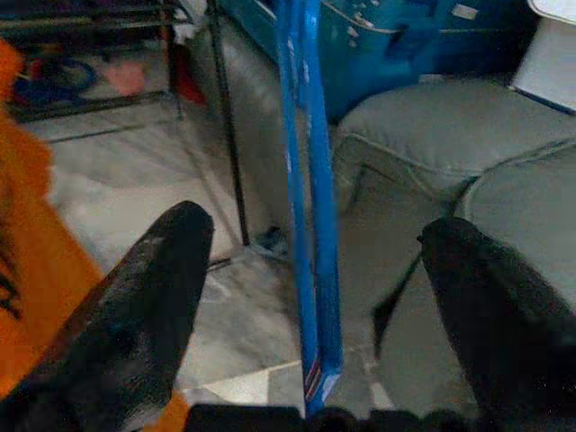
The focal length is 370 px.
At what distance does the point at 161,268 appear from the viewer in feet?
0.23

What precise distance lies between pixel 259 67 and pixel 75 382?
2.653ft

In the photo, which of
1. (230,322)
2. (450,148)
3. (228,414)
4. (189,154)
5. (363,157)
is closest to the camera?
(228,414)

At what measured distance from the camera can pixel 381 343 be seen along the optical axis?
2.287 feet

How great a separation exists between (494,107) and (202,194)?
816mm

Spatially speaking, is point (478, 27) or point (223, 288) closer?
point (478, 27)

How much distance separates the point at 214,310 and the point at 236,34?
662 millimetres

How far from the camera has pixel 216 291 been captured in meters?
0.90

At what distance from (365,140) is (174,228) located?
18.10 inches

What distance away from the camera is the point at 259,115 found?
30.39 inches

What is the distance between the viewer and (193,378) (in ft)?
2.51

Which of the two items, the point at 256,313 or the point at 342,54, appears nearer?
the point at 342,54

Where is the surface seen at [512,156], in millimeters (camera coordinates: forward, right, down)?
(437, 267, -66)

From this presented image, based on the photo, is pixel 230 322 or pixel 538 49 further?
pixel 230 322

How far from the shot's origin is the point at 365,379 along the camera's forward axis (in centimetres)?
80.0

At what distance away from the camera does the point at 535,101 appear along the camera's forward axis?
0.54 metres

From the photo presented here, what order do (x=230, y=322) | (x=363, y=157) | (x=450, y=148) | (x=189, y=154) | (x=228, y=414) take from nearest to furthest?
(x=228, y=414) → (x=450, y=148) → (x=363, y=157) → (x=230, y=322) → (x=189, y=154)

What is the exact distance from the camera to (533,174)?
1.345ft

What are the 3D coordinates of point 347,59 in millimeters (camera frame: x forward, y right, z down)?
(558, 88, -232)

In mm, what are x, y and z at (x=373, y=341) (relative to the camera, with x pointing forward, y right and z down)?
(854, 194, 307)

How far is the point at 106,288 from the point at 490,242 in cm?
7.8

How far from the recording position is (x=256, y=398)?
2.469 ft

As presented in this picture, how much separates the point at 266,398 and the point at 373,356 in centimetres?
25.7
